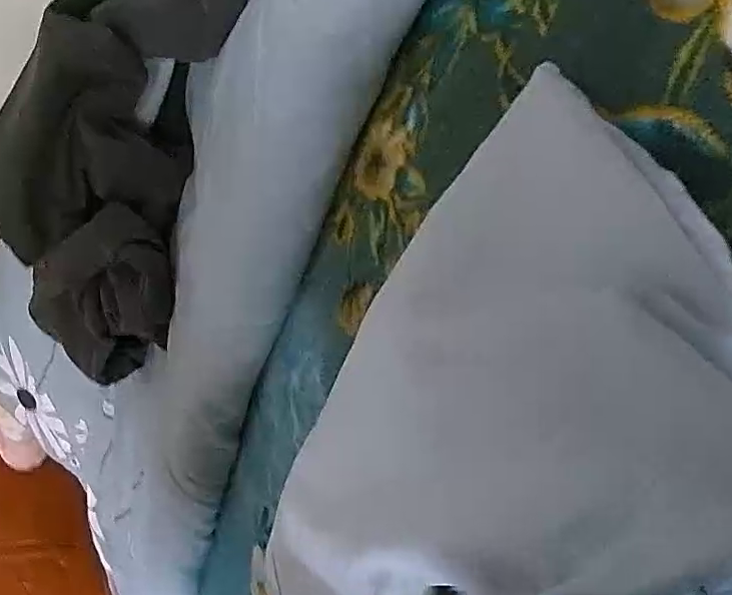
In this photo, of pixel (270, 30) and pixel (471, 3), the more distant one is pixel (270, 30).
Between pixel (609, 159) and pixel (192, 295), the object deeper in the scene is pixel (192, 295).
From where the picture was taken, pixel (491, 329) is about 14.2 centimeters away.
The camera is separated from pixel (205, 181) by 37.7 centimeters.
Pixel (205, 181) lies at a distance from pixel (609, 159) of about 29.7 centimeters.
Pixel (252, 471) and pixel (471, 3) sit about 32.6 centimeters from each other.
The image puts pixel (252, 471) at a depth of 41.6 centimeters.
